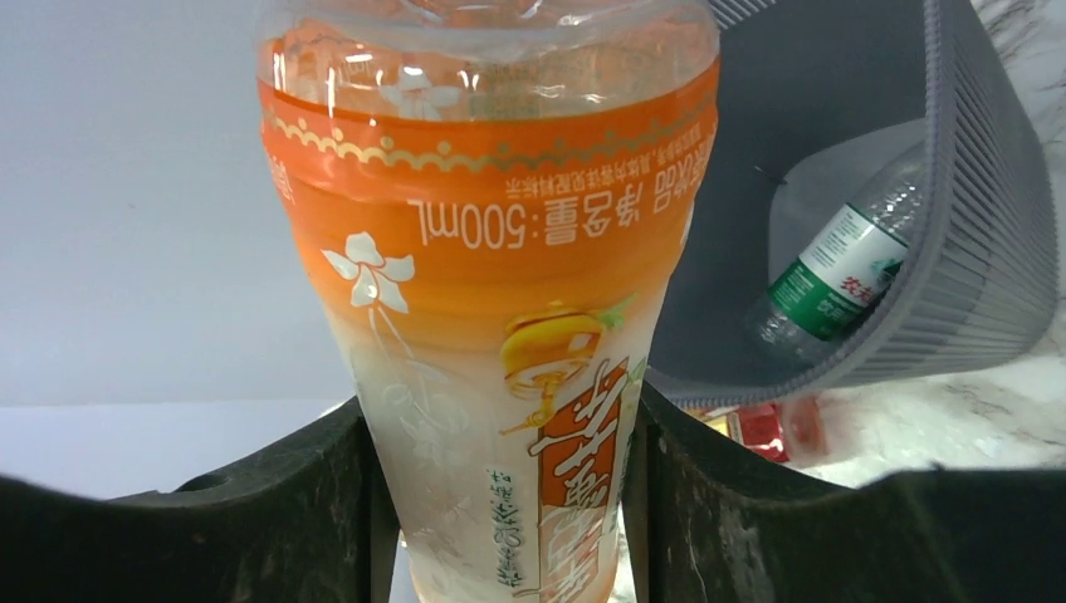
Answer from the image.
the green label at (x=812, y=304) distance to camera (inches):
16.2
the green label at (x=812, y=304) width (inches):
1.4
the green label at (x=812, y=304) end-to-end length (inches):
2.4
